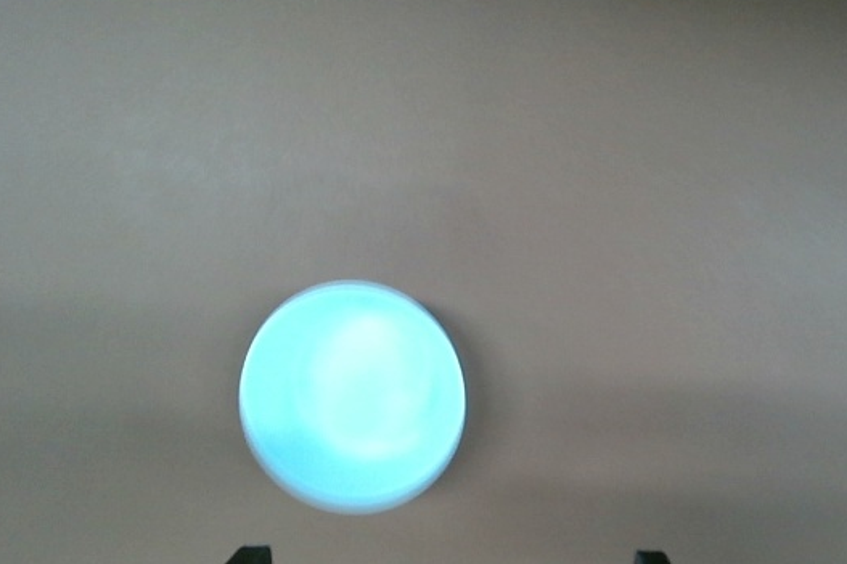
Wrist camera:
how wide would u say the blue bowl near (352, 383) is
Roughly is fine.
126 mm
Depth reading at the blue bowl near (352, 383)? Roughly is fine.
370 mm
